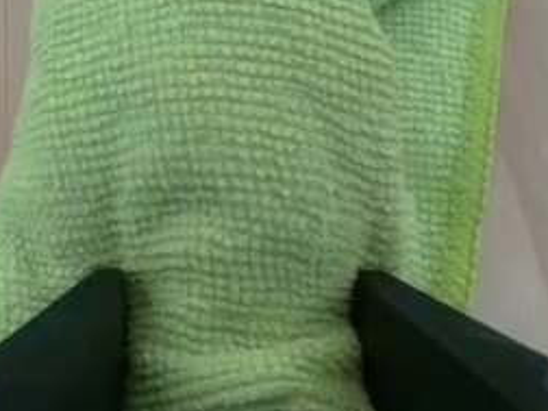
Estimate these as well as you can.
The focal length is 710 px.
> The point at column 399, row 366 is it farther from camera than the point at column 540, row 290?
Nope
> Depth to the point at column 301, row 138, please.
3.9 inches
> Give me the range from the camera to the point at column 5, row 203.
4.1 inches
